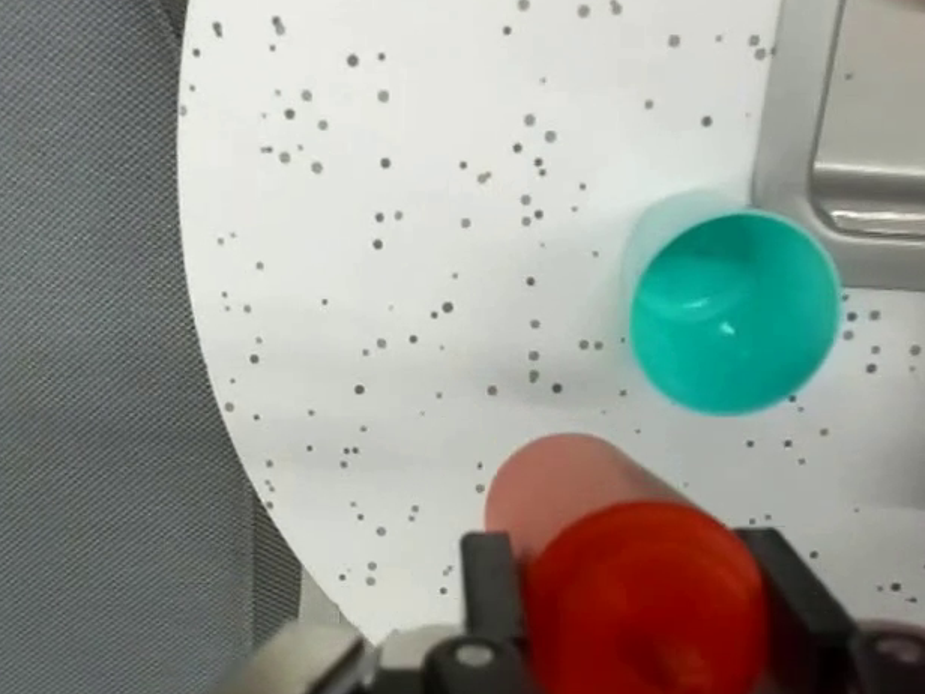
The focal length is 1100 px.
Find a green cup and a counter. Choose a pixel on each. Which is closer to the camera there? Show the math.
Green cup: at (733, 314), depth ≈ 25.4 cm
Counter: at (451, 117), depth ≈ 30.6 cm
Compare the depths: 25.4 < 30.6
Closer: green cup
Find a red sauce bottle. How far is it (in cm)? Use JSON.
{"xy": [646, 651], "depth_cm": 15.2}
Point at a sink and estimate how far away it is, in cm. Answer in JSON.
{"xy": [805, 74], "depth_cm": 28.6}
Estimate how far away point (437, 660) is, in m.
0.124
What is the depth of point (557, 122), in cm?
30.4
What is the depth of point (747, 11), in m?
0.287
